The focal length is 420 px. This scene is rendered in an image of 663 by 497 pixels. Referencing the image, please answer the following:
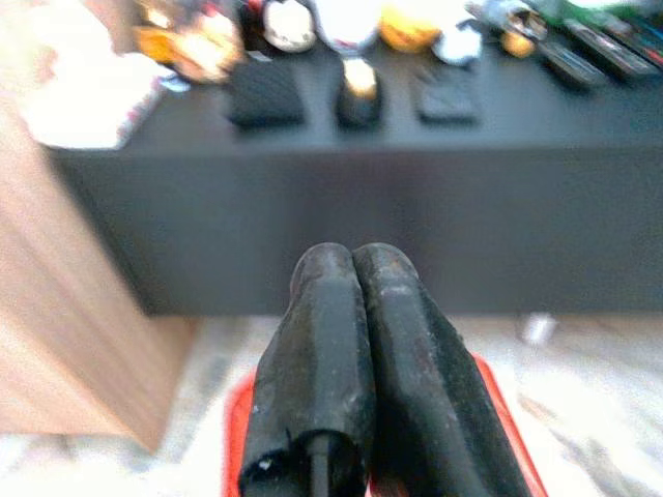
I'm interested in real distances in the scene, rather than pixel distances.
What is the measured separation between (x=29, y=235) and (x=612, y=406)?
1029mm

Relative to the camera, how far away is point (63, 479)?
2.515ft

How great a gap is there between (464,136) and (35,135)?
1.685 feet

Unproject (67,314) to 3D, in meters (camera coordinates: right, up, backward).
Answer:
(-0.365, -0.097, -0.569)

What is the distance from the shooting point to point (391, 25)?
67.4 centimetres

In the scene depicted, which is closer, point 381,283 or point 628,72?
point 381,283

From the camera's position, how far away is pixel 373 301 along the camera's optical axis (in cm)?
7.1

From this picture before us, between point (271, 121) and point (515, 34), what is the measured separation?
1.319 ft

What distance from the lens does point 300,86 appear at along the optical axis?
0.583 meters

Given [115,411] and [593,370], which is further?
[593,370]

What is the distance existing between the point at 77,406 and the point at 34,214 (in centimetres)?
32.0

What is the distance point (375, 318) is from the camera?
6.8cm

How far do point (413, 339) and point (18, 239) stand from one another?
57.6 centimetres

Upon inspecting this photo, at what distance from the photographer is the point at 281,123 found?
519mm

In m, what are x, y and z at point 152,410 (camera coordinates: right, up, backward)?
(-0.339, -0.312, -0.778)

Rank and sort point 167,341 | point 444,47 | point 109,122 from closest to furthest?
point 109,122 → point 444,47 → point 167,341

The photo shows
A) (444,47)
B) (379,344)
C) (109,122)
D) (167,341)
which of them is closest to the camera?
(379,344)

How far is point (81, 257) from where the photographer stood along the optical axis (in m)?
0.592

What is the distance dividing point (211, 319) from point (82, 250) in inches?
17.58

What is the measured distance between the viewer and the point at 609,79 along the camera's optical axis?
55.0cm

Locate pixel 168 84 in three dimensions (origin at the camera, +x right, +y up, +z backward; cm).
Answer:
(-24.0, 22.9, -60.2)

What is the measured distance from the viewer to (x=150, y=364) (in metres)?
0.772

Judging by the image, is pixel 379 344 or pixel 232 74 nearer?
pixel 379 344
